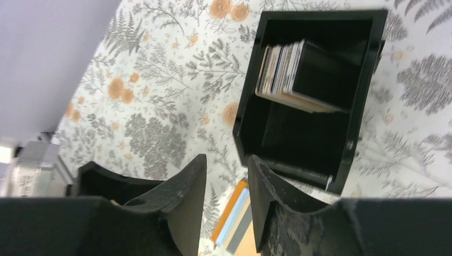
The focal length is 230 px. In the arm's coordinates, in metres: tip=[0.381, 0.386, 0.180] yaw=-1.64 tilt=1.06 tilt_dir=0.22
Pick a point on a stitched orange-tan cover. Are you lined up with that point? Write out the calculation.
Stitched orange-tan cover: pixel (242, 185)
Spot straight below the gripper: (283, 158)
Error right in the picture ≈ -0.066 m
Error up in the picture ≈ -0.038 m
Picture right, in the arm's axes = (cos(yaw), sin(yaw)) = (cos(-1.64), sin(-1.64)) = (-0.069, -0.998)
Picture up, in the arm's axes = (-sin(yaw), cos(yaw)) = (0.998, -0.069)
Move = error right × picture right + error up × picture up = -0.066 × (-0.069, -0.998) + (-0.038) × (0.998, -0.069) = (-0.033, 0.068) m
Goal = tip + move = (0.381, 0.386) + (-0.033, 0.068) = (0.348, 0.454) m
Length of the move = √((-0.033)² + 0.068²) = 0.076 m
Lined up (within 0.02 m)? 0.076 ≥ 0.02, so no
